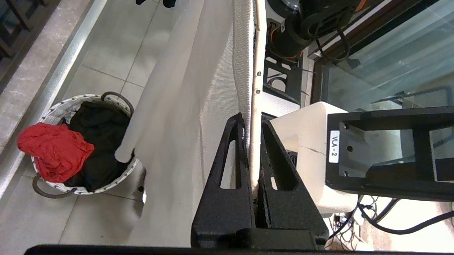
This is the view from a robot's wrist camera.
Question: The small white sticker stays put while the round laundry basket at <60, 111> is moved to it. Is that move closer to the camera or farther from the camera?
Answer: closer

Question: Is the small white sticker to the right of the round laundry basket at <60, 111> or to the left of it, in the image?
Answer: right

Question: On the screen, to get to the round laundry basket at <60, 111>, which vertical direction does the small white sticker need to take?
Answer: up

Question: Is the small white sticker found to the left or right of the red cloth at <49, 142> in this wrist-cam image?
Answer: right

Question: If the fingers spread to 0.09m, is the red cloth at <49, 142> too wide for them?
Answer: Yep

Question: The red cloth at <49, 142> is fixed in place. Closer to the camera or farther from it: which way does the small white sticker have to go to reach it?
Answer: farther

